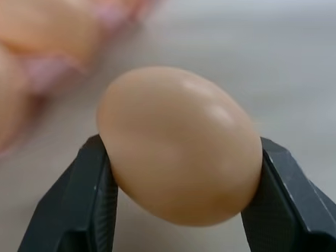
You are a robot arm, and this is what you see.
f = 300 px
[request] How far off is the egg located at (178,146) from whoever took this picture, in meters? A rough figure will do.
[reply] 0.07 m.
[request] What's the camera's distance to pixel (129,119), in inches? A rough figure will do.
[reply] 3 in.
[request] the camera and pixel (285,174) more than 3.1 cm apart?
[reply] Yes.
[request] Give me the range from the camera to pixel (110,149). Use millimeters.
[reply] 76 mm.
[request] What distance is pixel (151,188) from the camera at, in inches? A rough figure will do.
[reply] 3 in.
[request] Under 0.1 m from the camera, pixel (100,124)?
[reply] Yes.
